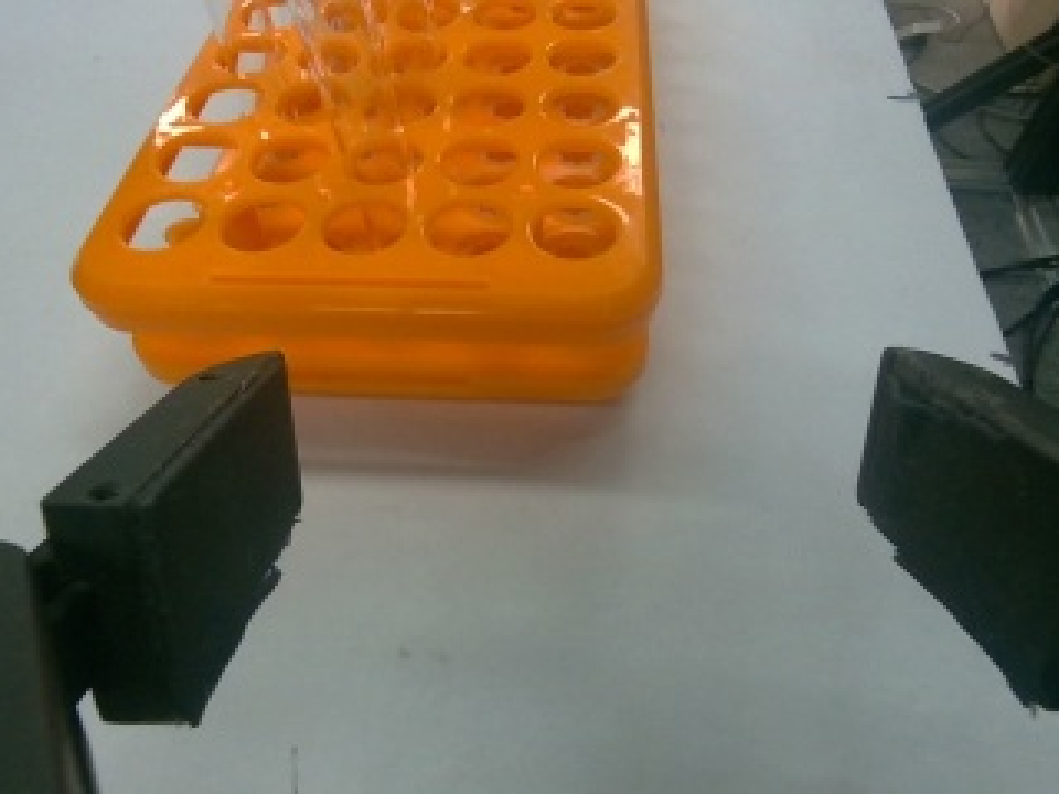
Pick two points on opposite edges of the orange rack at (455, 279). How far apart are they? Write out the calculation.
Physical span: about 12.2 cm
Opposite edges: (110, 200), (653, 200)
Span in the image = 653 - 110 = 543 px
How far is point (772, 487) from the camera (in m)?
0.168
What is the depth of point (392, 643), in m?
0.149
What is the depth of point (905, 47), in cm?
158.0
